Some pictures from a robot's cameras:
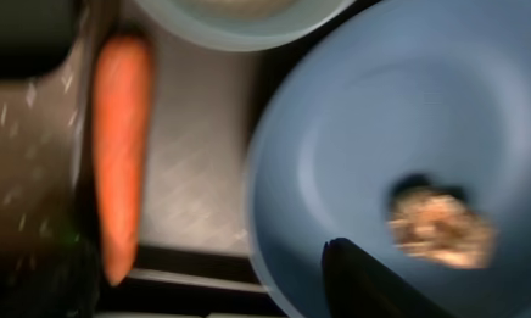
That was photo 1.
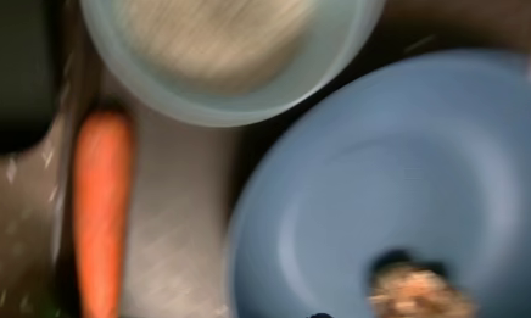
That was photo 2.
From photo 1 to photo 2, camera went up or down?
up
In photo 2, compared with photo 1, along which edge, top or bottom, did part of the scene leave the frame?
bottom
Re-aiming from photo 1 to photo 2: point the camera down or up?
up
